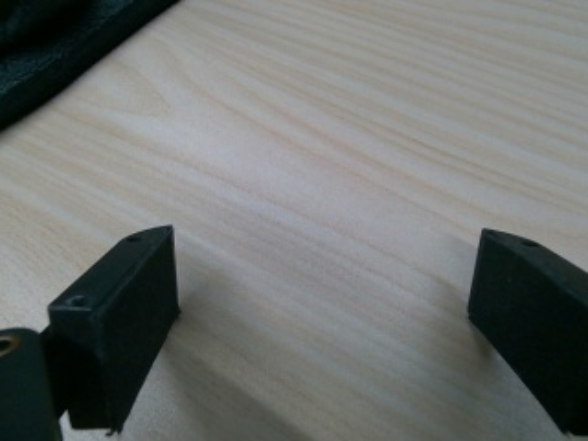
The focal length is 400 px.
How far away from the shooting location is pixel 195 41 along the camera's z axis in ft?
0.512

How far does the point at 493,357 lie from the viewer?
0.324 ft

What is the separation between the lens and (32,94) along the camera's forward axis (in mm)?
138

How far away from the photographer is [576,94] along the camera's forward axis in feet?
0.473

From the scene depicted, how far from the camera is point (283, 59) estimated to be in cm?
15.1

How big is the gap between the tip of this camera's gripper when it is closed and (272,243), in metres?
0.012

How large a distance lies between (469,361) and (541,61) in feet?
0.395

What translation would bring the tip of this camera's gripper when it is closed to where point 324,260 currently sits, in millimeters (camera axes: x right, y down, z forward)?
(2, 4, -2)

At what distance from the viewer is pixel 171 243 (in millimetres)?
81

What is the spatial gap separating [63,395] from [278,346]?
2.10 inches

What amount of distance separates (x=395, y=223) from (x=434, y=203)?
0.047ft

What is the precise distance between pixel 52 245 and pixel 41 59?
7.6cm

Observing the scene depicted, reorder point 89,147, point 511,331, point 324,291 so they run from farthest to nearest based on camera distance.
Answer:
point 89,147 > point 324,291 > point 511,331

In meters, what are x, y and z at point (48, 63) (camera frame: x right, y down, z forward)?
(-0.089, -0.057, 0.141)

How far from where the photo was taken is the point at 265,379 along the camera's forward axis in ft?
0.312

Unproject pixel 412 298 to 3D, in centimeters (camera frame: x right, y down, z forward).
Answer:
(3.1, 2.1, 10.6)

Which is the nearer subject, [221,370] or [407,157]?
[221,370]

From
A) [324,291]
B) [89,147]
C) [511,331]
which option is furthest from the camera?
[89,147]

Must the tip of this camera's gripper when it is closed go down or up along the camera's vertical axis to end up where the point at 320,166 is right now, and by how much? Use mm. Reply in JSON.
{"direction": "up", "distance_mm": 24}

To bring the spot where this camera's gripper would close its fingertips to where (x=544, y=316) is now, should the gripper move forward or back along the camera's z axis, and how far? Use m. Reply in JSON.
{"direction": "back", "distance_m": 0.042}

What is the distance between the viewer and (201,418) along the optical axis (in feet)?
0.297

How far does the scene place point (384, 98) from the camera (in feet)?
0.465

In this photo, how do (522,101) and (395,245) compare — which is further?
(522,101)

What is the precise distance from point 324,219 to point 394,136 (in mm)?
40

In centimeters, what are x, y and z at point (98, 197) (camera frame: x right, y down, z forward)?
(-5.9, -0.7, 11.9)

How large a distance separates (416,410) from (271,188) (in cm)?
7.1

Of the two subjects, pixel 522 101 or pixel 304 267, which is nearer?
pixel 304 267
